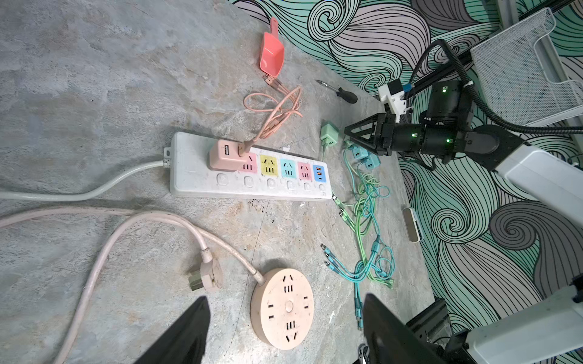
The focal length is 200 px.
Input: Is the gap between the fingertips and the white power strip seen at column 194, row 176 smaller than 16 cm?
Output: no
